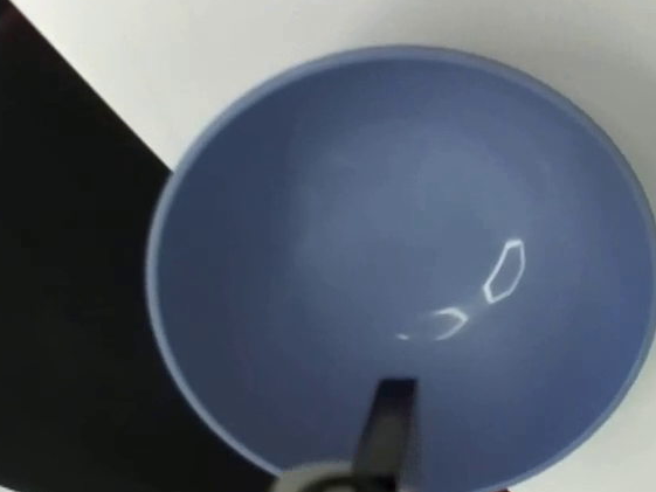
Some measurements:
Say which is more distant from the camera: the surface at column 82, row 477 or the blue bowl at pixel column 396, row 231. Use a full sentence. Comparing the surface at column 82, row 477 with the blue bowl at pixel column 396, row 231, the object at greater depth is the surface at column 82, row 477.
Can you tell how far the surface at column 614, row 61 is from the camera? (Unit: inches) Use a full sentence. Relative to the camera, the surface at column 614, row 61 sits at a depth of 11.5 in.
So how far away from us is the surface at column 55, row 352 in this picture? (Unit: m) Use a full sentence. The surface at column 55, row 352 has a depth from the camera of 0.713 m.
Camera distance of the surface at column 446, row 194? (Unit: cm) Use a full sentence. The camera sees the surface at column 446, row 194 at a depth of 30.9 cm.
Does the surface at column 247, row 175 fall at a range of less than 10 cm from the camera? No.
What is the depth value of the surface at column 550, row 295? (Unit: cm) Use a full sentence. The range from the camera to the surface at column 550, row 295 is 30.0 cm.
